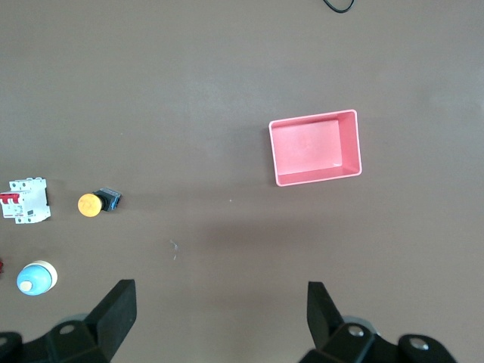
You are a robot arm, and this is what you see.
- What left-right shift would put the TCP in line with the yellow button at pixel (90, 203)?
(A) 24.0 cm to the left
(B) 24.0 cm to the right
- (A) 24.0 cm to the left
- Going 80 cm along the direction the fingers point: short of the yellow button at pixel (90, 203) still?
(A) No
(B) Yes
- (A) No
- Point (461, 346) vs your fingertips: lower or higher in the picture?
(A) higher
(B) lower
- (B) lower
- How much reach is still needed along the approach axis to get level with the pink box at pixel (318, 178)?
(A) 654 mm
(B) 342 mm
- (B) 342 mm
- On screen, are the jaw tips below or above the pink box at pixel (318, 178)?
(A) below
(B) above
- (A) below
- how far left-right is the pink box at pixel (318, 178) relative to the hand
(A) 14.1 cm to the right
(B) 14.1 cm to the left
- (A) 14.1 cm to the right
